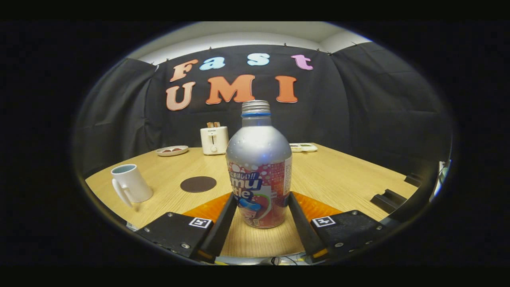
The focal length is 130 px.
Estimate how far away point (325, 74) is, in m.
0.782
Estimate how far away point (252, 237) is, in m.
0.142
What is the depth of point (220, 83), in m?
0.794
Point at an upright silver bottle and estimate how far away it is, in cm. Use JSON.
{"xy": [258, 167], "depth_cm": 10.6}
